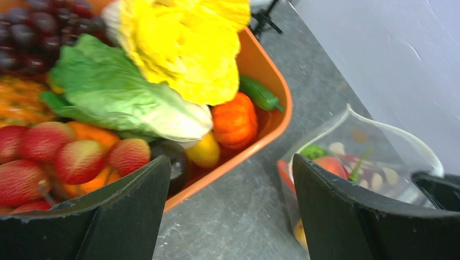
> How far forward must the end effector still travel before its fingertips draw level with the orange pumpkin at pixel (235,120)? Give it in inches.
5.0
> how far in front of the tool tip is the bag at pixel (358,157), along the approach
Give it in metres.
0.093
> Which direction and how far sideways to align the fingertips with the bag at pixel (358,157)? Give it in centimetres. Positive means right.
+17.3
